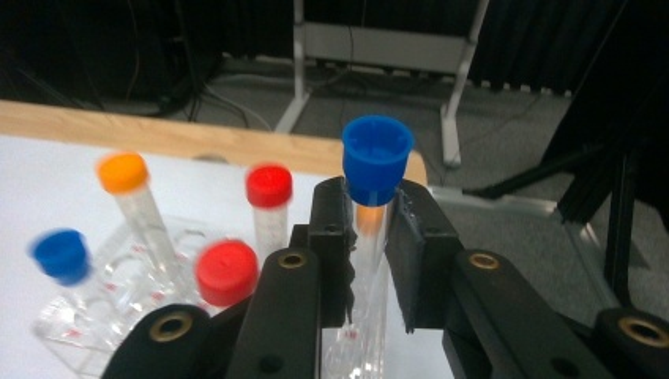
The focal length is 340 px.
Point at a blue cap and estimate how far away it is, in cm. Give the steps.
Pixel: (377, 138)
Edges: (377, 116), (377, 204)
Apparent span = 204 - 116 = 88 px
Physical span ~ 2.0 cm
Distance = focal length * physical span / apparent span = 340 * 2.0 / 88 = 7.7 cm
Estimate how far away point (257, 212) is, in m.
0.16
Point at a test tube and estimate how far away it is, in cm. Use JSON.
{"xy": [269, 177], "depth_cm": 15.1}
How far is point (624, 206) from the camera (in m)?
0.98
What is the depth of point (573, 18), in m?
1.69
